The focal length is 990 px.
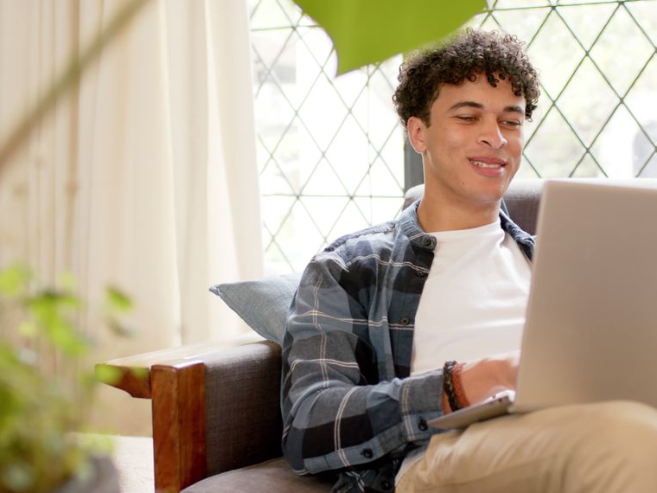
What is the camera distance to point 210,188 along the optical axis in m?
3.04

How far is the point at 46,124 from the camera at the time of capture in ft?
0.84

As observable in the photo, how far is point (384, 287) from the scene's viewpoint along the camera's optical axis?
5.67 ft

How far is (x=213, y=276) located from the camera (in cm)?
305

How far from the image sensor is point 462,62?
188cm

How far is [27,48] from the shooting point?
316cm

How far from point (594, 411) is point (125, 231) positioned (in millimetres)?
2235

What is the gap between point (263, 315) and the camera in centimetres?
182

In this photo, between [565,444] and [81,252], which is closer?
[565,444]

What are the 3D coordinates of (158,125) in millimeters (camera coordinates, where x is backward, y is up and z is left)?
(-3042, 369, 519)

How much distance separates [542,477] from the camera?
116cm

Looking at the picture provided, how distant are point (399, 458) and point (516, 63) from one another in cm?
83

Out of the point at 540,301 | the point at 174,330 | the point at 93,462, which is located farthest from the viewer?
the point at 174,330

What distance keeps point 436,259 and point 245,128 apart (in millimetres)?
1286

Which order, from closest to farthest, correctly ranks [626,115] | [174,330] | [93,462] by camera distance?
1. [93,462]
2. [626,115]
3. [174,330]

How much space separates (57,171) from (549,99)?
59.7 inches

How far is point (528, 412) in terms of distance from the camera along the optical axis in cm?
120

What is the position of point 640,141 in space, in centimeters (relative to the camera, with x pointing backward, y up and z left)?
(-265, 28, -84)

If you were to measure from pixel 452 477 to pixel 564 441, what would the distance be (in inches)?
7.5

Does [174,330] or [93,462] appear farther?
[174,330]

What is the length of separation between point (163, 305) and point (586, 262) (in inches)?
85.6

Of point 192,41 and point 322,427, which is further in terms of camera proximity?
point 192,41

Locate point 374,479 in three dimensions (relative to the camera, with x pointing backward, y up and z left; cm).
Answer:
(-150, -35, -7)
